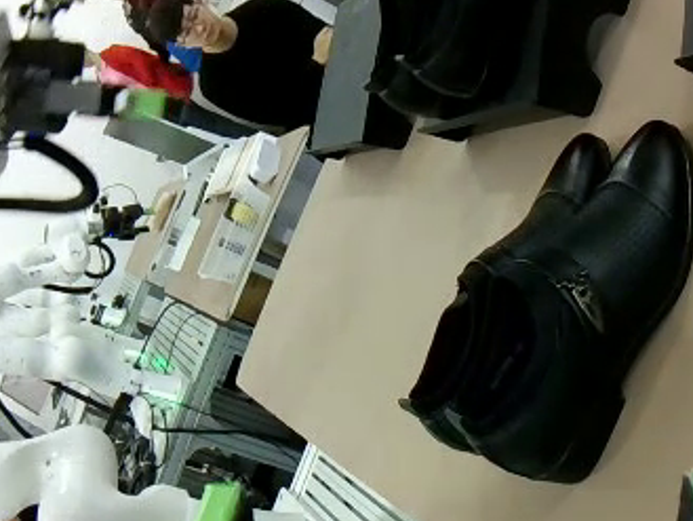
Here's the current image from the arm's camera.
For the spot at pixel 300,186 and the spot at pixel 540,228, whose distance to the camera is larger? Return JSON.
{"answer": "spot at pixel 300,186"}
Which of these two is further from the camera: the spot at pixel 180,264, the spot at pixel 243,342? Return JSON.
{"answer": "spot at pixel 180,264"}
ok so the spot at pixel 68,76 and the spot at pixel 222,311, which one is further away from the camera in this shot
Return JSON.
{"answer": "spot at pixel 222,311"}
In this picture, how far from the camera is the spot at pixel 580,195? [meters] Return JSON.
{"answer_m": 0.56}
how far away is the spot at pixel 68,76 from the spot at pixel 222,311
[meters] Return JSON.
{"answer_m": 1.54}
